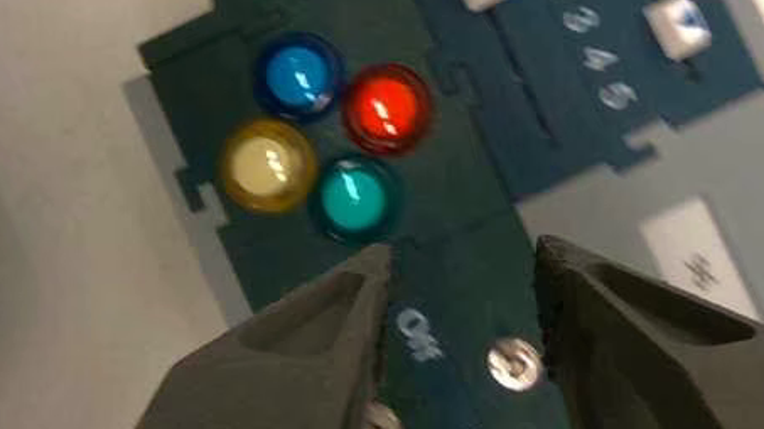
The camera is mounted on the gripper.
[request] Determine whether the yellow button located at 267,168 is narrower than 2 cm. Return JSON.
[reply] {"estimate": false}
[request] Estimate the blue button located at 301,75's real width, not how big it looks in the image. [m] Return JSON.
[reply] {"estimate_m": 0.031}
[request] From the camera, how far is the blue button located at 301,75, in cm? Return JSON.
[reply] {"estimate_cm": 25.0}
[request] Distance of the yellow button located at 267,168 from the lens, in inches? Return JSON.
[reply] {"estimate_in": 9.8}
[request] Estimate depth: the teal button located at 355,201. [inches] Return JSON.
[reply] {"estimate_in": 9.8}
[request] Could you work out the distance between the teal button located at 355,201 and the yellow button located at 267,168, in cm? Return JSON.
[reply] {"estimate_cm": 3.3}
